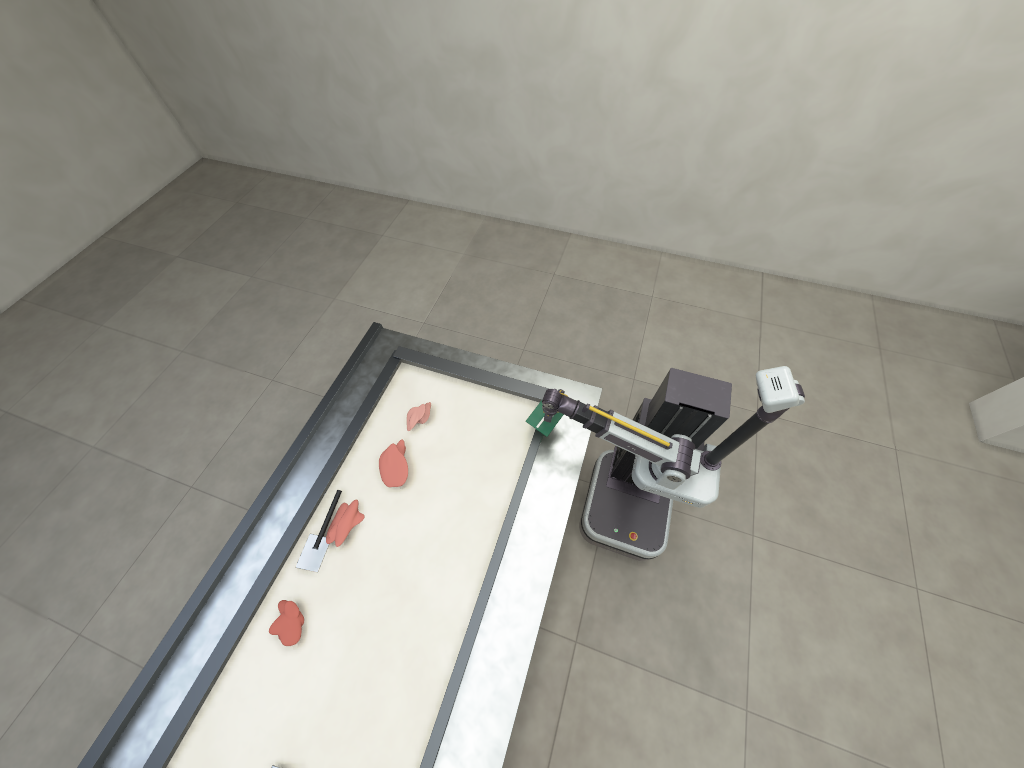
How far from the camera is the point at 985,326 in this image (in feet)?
10.531

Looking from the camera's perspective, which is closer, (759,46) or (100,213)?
(759,46)

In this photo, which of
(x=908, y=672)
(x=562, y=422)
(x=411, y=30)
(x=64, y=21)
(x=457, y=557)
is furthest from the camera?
(x=64, y=21)

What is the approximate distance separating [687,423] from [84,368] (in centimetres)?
451.9

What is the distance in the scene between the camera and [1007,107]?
2236mm

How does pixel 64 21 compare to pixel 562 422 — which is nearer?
pixel 562 422

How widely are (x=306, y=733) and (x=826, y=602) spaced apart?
266.4cm

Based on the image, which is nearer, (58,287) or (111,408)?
(111,408)

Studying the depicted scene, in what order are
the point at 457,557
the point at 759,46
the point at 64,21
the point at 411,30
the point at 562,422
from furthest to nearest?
the point at 64,21 > the point at 411,30 > the point at 759,46 > the point at 562,422 > the point at 457,557

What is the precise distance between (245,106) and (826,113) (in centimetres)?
502.7

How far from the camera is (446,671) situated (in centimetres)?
138.0

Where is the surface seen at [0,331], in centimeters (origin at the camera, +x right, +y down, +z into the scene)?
(-447.3, -45.9, 342.6)

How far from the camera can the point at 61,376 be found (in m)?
3.169

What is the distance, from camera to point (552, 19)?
8.470 ft

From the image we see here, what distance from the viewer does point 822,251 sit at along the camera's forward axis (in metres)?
3.245

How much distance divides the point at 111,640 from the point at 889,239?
19.137 feet

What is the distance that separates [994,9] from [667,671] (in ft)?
12.426

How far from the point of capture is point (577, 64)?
2.740 meters

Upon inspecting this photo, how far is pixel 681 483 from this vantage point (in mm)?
1558

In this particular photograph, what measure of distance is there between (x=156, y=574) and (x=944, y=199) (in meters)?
5.700

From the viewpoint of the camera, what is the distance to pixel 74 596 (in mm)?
2354

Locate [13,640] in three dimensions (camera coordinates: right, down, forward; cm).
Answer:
(-285.8, 147.0, 224.6)

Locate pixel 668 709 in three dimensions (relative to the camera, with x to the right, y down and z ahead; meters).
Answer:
(0.808, 1.681, 2.023)
